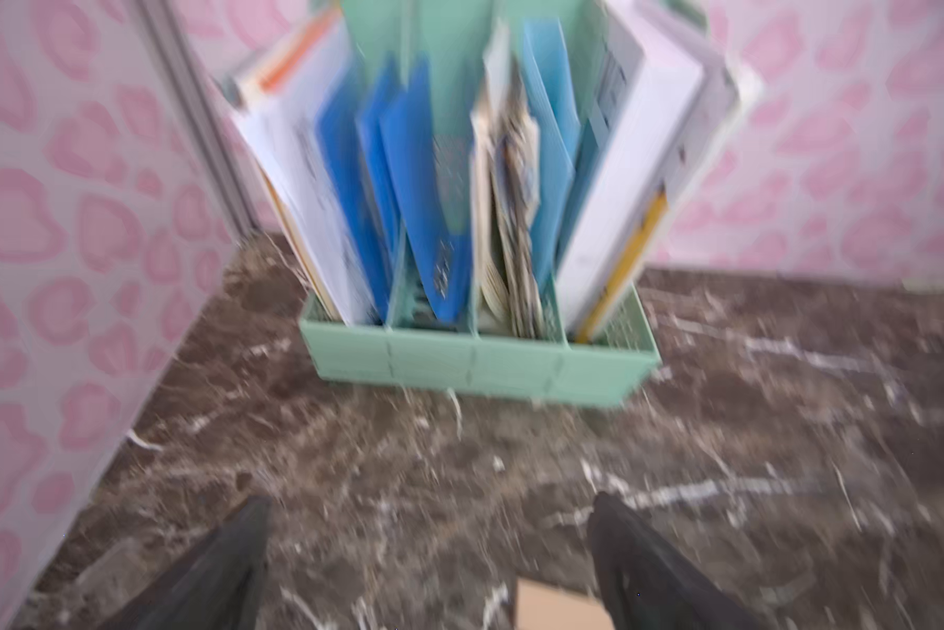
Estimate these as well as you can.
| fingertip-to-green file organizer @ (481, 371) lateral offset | Right: 5 centimetres |
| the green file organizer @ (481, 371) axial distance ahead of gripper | 22 centimetres |
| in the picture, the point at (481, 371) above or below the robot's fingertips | Above |
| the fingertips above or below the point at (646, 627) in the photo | Above |
